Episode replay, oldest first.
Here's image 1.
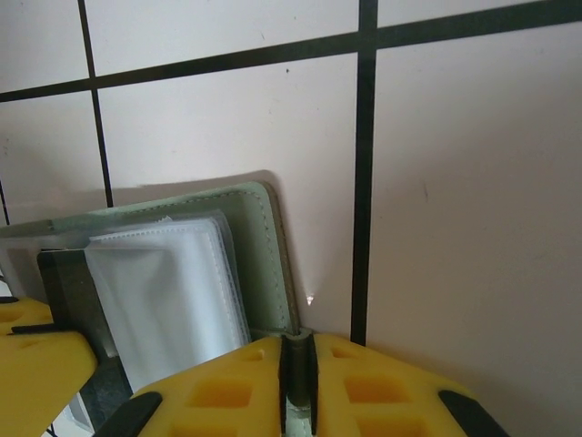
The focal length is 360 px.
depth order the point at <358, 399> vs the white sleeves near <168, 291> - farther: white sleeves near <168, 291>
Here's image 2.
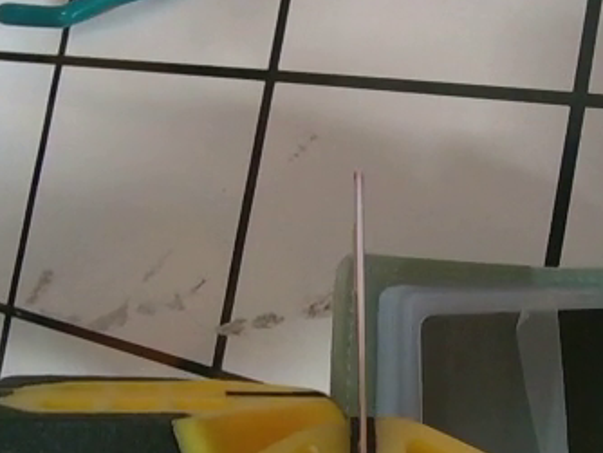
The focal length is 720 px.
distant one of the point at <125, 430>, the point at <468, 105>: point at <468, 105>
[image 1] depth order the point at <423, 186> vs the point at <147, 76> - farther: point at <147, 76>
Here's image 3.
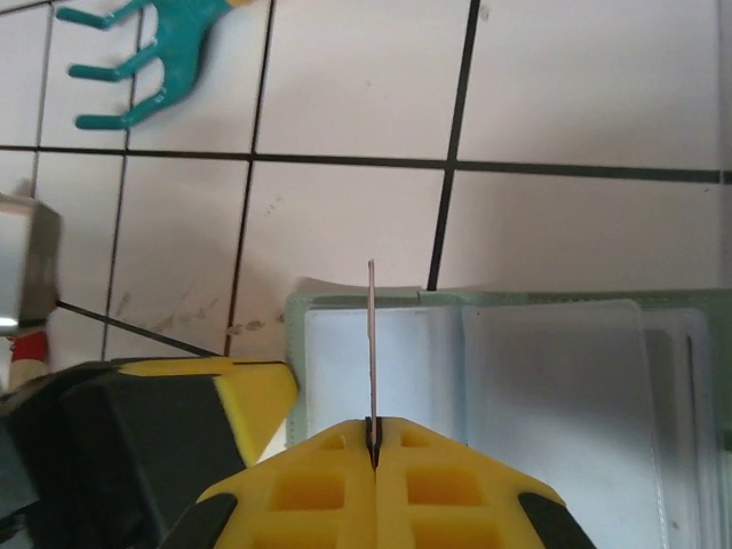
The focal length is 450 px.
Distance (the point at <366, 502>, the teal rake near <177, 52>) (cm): 24
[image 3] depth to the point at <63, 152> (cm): 30
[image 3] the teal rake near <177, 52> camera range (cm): 23
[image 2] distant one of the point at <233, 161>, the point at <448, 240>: point at <233, 161>
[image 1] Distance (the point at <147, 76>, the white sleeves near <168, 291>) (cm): 6
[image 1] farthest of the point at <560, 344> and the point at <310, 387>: point at <310, 387>
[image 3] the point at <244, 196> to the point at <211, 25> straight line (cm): 9
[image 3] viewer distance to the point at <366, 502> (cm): 6
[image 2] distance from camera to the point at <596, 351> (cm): 17
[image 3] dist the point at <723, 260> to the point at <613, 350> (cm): 4
